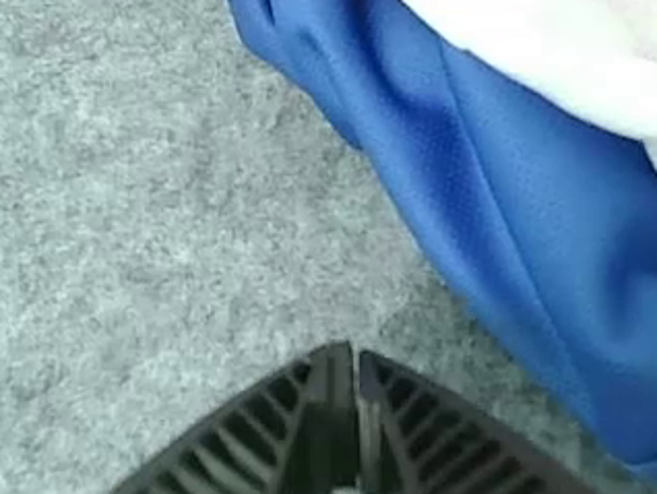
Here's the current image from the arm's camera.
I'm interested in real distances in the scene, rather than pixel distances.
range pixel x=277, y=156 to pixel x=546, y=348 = 73 millimeters.
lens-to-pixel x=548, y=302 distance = 144 millimeters.
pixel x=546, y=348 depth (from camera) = 149 millimeters.
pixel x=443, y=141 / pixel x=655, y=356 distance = 51 millimeters.
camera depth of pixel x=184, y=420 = 178 millimeters.
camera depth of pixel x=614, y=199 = 138 millimeters.
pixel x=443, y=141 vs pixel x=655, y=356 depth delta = 24 millimeters.
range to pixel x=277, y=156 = 194 millimeters.
